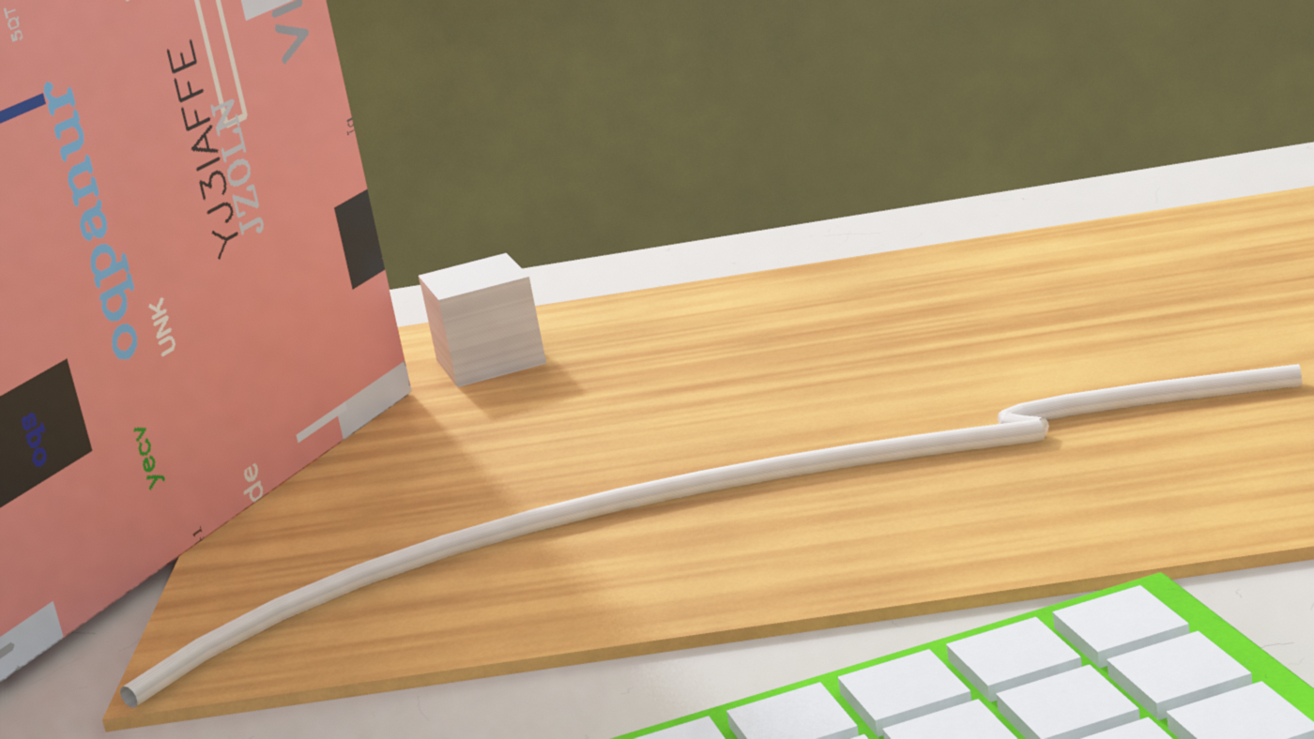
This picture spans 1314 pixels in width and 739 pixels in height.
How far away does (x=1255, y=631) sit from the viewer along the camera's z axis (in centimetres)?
39.5

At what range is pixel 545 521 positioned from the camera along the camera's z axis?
47.5 cm

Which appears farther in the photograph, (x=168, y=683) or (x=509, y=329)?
(x=509, y=329)

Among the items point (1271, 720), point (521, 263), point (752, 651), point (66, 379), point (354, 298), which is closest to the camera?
point (1271, 720)

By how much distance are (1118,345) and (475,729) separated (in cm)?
18.8

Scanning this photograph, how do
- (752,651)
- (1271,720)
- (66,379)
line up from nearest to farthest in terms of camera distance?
(1271,720), (752,651), (66,379)

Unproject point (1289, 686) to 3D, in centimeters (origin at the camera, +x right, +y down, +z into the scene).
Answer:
(9.6, 4.8, 35.0)

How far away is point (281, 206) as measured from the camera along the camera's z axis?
0.52m

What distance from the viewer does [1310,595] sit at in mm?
404

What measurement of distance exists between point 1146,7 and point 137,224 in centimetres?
60.1

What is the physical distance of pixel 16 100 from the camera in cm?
45.0

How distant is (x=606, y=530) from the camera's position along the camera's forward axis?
0.47 meters

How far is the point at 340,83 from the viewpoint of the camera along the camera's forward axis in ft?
1.76

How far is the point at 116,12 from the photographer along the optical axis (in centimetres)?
47.3

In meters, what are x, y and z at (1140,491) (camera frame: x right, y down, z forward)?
(0.094, 0.024, 0.447)

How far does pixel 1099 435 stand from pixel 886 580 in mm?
71

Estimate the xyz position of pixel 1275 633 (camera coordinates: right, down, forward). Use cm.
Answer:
(10.5, 4.5, 39.4)

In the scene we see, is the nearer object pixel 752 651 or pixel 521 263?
pixel 752 651

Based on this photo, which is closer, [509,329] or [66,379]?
[66,379]

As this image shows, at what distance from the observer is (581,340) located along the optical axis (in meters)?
0.58

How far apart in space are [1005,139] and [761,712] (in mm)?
666

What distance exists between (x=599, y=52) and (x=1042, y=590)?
0.60 meters

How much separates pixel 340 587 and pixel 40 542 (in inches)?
2.36
